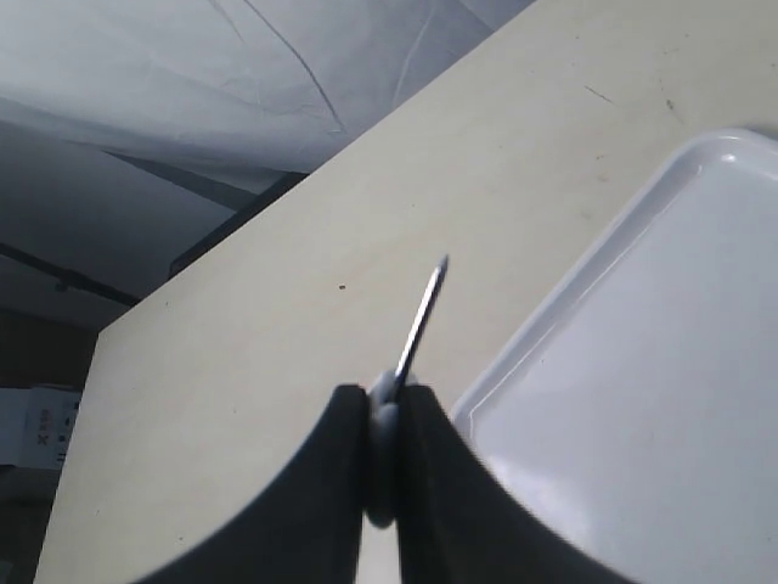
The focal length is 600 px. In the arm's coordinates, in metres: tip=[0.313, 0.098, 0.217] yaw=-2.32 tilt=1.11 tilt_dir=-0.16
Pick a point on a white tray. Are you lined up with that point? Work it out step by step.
White tray: pixel (623, 416)
Where the gripper would land if lowered vertically: (777, 513)
Error right in the image ≈ -0.062 m
Error up in the image ≈ 0.053 m
Image right, in the arm's axes = (cos(yaw), sin(yaw)) = (cos(-2.32), sin(-2.32)) = (-0.681, -0.732)
Image up, in the arm's axes = (-sin(yaw), cos(yaw)) = (0.732, -0.681)
Move = error right · image right + error up · image up = -0.062 · (-0.681, -0.732) + 0.053 · (0.732, -0.681) = (0.081, 0.009) m
Target = tip + move = (0.313, 0.098) + (0.081, 0.009) = (0.394, 0.107) m
Distance to move = √(0.081² + 0.009²) = 0.081 m
Lined up (within 0.02 m)? 0.081 ≥ 0.02, so no
